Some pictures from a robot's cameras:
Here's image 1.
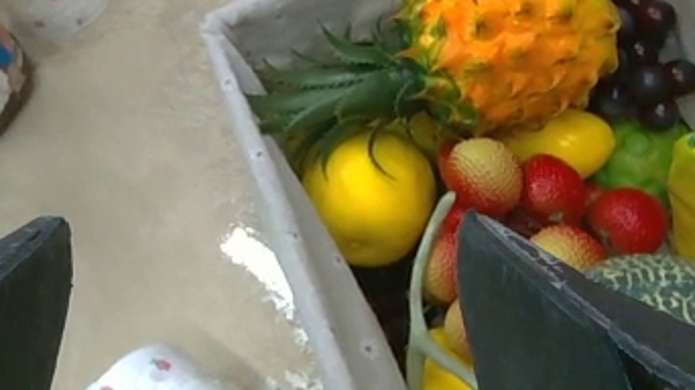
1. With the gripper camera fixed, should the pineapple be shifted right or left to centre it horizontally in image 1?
left
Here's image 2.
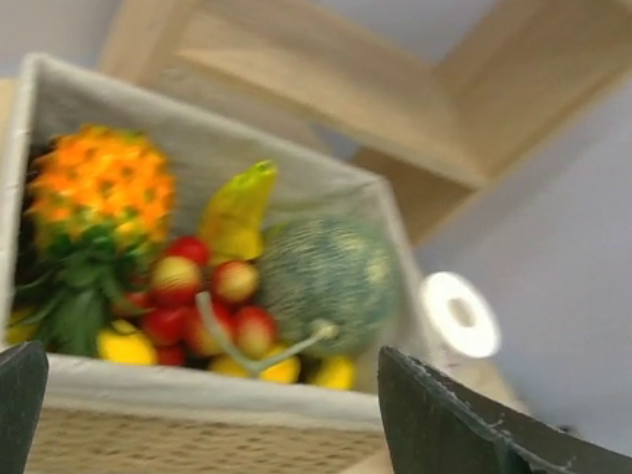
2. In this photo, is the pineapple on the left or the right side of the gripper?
left
